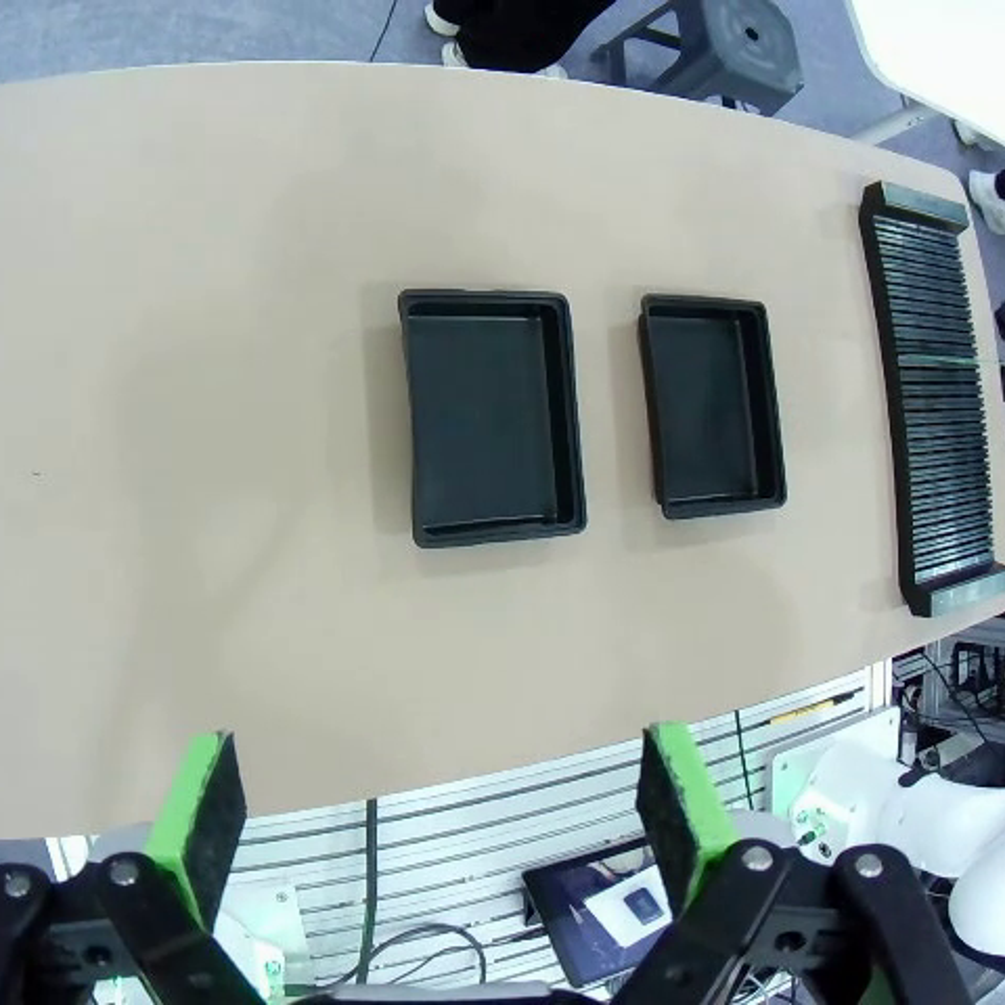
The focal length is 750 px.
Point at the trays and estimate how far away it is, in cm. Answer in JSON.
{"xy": [493, 388], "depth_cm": 58.9}
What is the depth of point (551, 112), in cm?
60.3
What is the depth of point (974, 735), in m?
1.66
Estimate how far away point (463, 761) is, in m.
0.59
